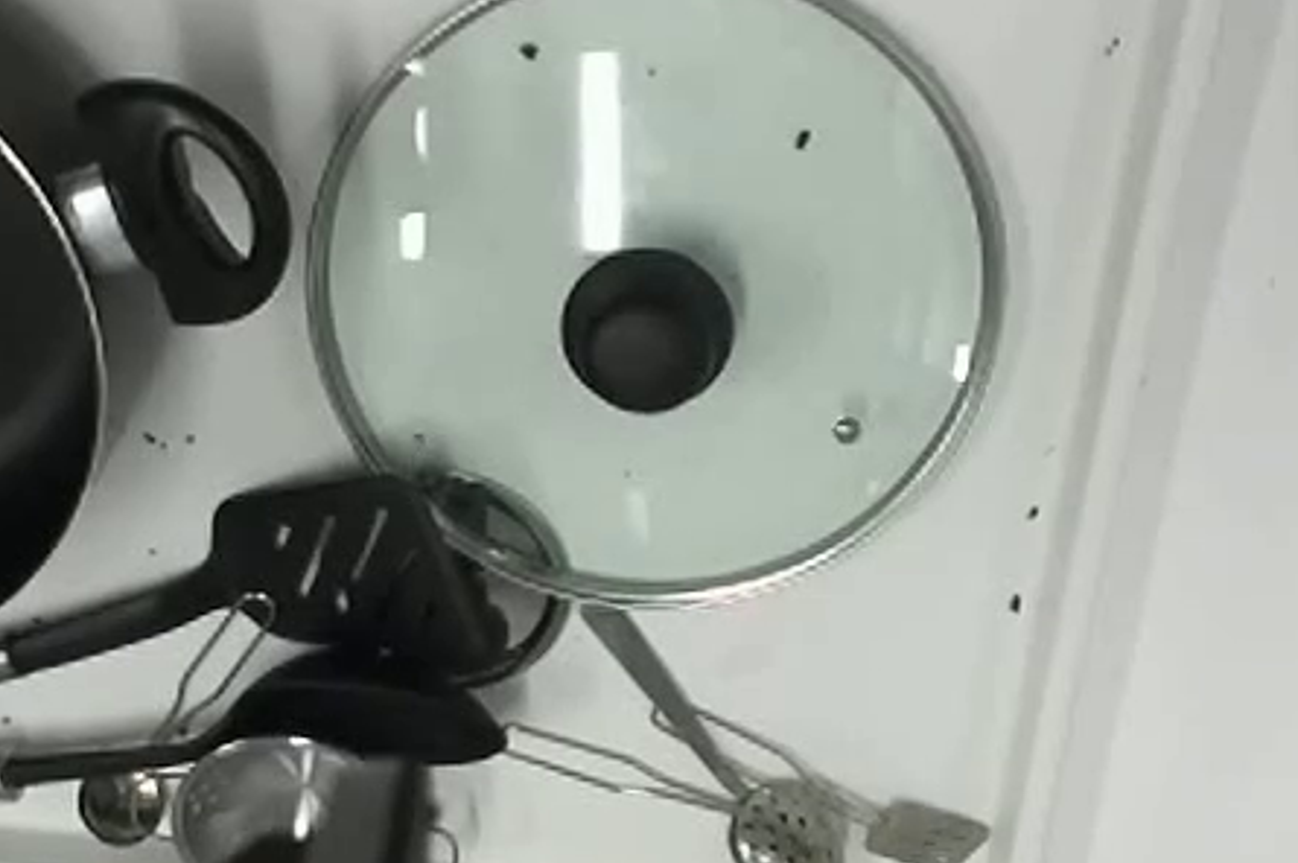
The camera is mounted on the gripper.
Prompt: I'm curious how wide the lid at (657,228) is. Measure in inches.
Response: 9.5 inches

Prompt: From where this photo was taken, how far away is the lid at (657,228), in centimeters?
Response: 75.8 centimeters

